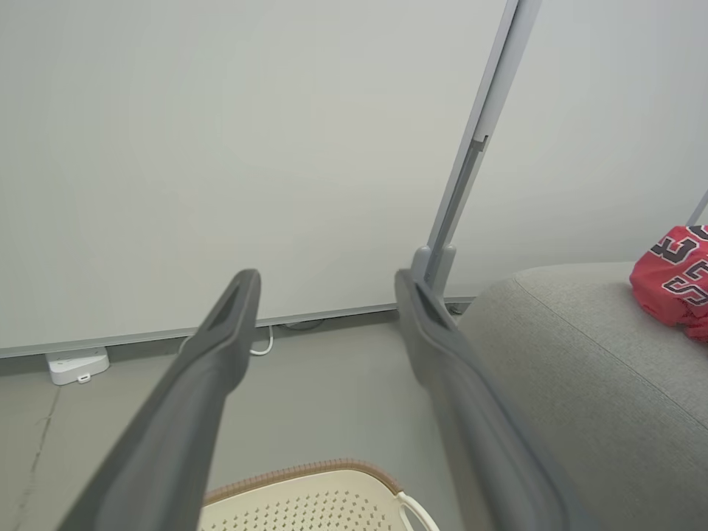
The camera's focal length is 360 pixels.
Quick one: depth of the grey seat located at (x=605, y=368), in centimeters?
43.4 centimeters

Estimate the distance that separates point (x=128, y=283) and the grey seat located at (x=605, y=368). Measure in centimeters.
70.6 centimeters

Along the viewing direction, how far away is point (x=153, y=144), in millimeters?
504 millimeters

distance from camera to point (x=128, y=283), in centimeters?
59.6 centimeters

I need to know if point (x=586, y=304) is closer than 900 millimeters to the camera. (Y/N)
Y

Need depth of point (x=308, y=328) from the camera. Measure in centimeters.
88.8 centimeters

